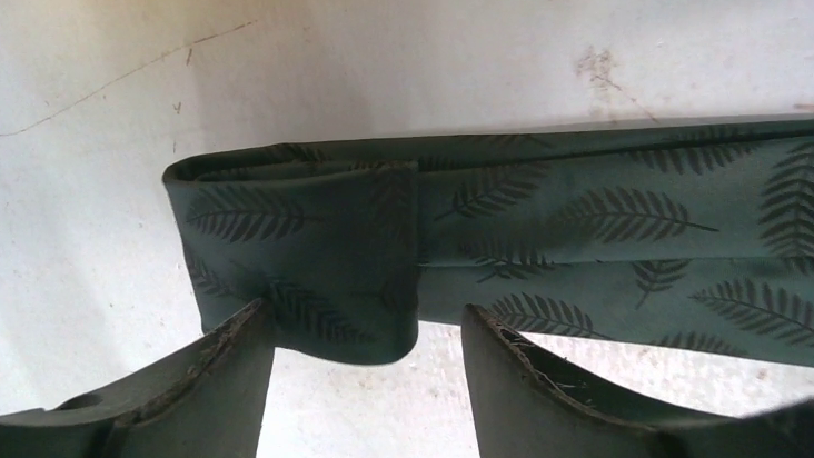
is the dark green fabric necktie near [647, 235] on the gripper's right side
Yes.
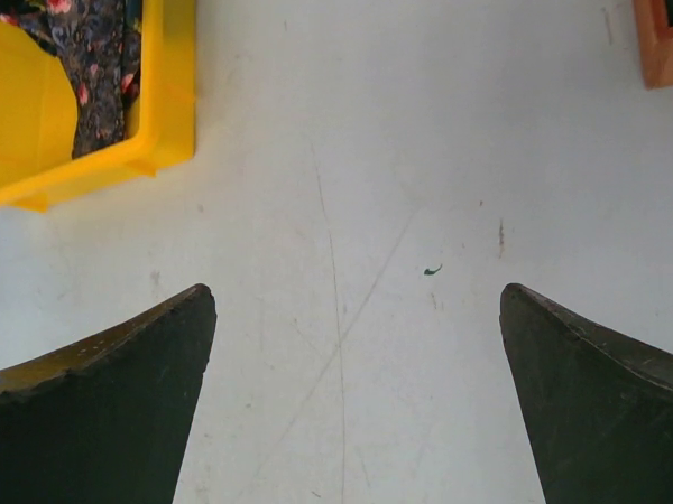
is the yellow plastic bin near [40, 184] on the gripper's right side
No.
